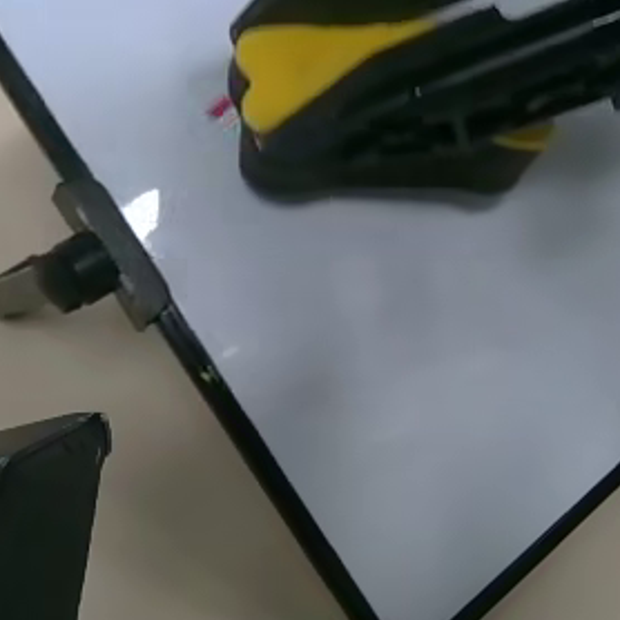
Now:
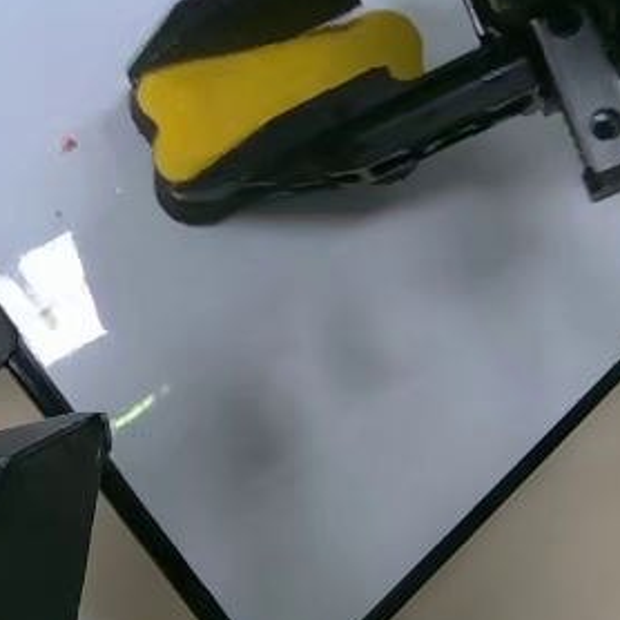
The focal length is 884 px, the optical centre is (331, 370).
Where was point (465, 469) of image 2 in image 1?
[585, 452]
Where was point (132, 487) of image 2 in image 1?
[271, 447]
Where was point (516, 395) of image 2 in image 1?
out of view
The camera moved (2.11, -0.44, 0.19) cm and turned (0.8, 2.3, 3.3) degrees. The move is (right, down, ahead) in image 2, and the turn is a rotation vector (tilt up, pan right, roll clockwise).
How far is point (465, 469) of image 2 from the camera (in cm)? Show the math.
Match in image 1: (585, 452)
Lens distortion: small
Without the rotation = (585, 452) rotated by (-0.8, -2.3, -3.3) degrees = (552, 450)
Shift in x = 552 - 465 = 87 px
Pixels from centre = 552 - 331 = 221 px
Depth = (focal length * move right - pixels from centre * move ahead) / shift = (884 * 2.11 - 221 * 0.19) / 87 = (1865.24 - 41.99) / 87 = 1823.25 / 87 = 21.0 cm
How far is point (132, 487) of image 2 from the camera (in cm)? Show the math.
Match in image 1: (271, 447)
Lens distortion: small
Without the rotation = (271, 447) rotated by (-0.8, -2.3, -3.3) degrees = (240, 464)
Shift in x = 240 - 132 = 108 px
Pixels from centre = 240 - 331 = -91 px
Depth = (focal length * move right - pixels from centre * move ahead) / shift = (884 * 2.11 - (-91) * 0.19) / 108 = (1865.24 - (-17.29)) / 108 = 1882.53 / 108 = 17.4 cm
